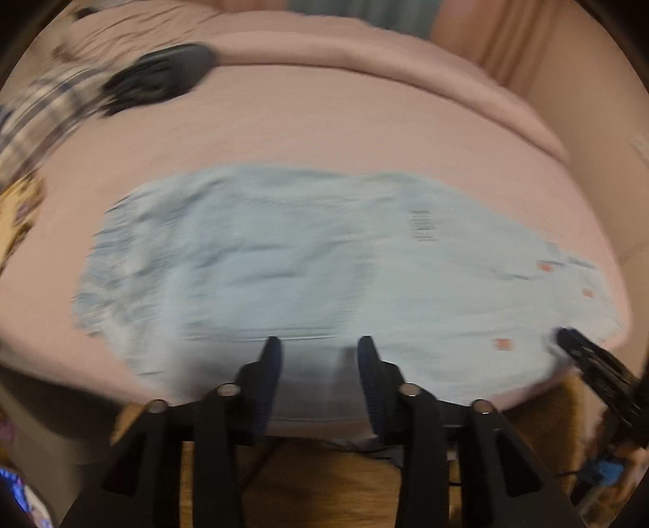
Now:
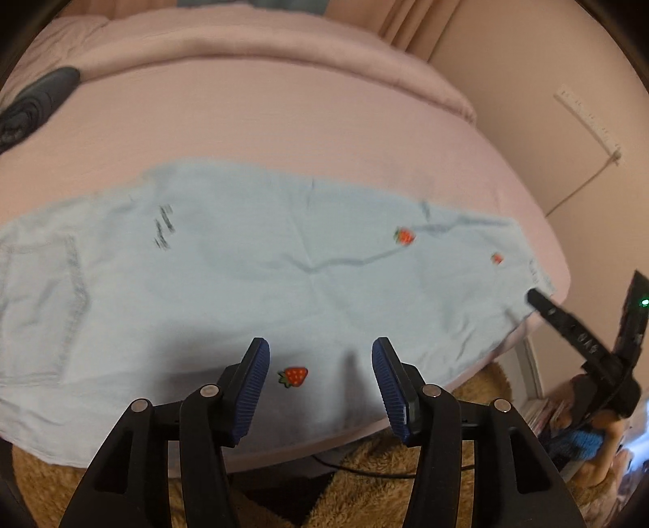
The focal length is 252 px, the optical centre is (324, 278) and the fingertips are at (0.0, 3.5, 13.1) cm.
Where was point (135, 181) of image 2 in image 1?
[380, 179]
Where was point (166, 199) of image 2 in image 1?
[420, 203]
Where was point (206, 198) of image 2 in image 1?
[446, 212]
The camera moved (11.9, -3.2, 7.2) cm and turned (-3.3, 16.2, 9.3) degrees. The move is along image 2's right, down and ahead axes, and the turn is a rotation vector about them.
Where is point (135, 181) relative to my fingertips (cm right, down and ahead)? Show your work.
Match in image 1: (380, 179)
Lens distortion: too large to triangulate
Depth ≈ 14.1 cm
Right of the camera ≈ -14.4 cm
Down from the camera ≈ -7.4 cm
From the fingertips = (right, down, depth) - fingertips = (-14.4, -7.4, 14.1) - (0.0, 3.5, 13.1) = (-14.4, -10.9, 1.0) cm
Would closing now pinch that exact spot? no
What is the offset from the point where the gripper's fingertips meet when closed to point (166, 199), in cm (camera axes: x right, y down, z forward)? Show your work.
Match in image 1: (420, 203)
Lens distortion: too large to triangulate
Depth ≈ 14.0 cm
Right of the camera ≈ -10.7 cm
Down from the camera ≈ -5.4 cm
From the fingertips = (right, down, depth) - fingertips = (-10.7, -5.4, 14.0) - (0.0, 3.5, 13.1) = (-10.7, -8.9, 0.9) cm
Would closing now pinch that exact spot? no
